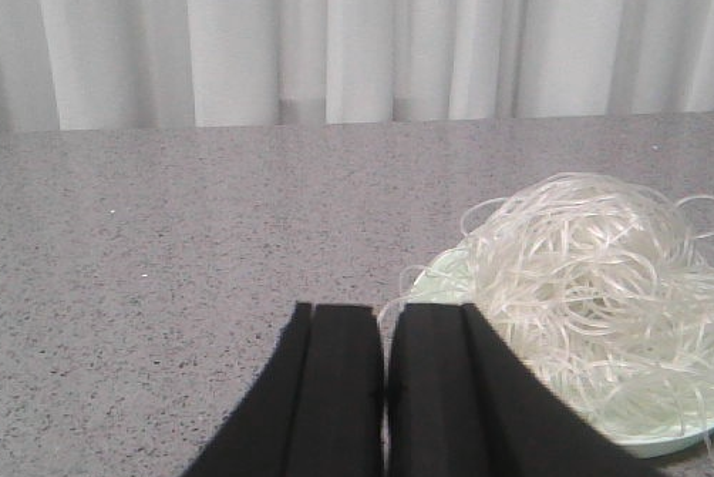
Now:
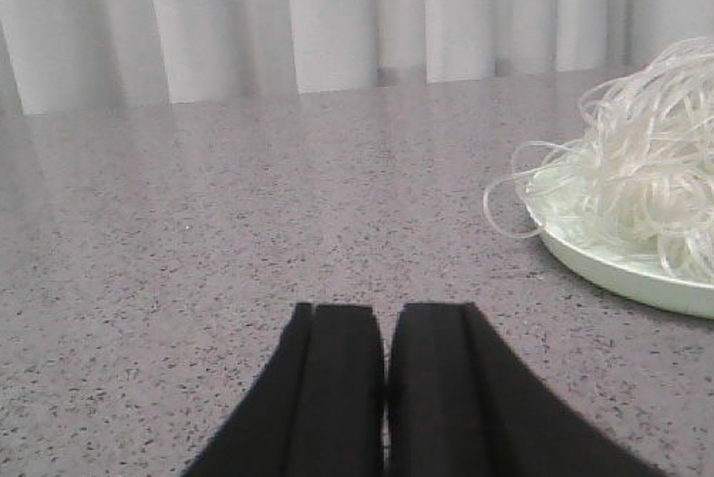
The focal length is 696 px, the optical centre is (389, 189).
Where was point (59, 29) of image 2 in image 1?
out of view
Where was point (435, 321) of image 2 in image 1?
on the gripper
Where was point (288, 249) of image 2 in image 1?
[180, 345]
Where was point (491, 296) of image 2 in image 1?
hidden
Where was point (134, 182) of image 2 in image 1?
[21, 241]
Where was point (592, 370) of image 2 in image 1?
out of view
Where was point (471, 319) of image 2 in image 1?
on the gripper
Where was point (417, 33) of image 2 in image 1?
[319, 70]
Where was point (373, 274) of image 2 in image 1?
hidden
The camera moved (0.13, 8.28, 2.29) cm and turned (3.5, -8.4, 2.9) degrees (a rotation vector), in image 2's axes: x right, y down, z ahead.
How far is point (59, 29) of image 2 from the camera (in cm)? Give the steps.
In image 1: out of view, so can't triangulate
Estimated depth ~ 68.5 cm
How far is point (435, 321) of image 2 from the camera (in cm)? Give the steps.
In image 1: it moves with the camera, so can't triangulate
Estimated depth ~ 11.0 cm
